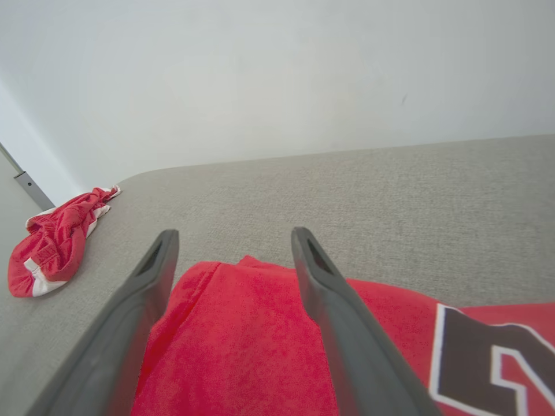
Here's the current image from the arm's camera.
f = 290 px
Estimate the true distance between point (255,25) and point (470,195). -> approximately 44.7 cm
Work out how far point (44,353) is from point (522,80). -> approximately 66.4 cm
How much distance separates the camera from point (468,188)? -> approximately 25.2 cm
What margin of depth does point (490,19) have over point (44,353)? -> approximately 18.1 cm
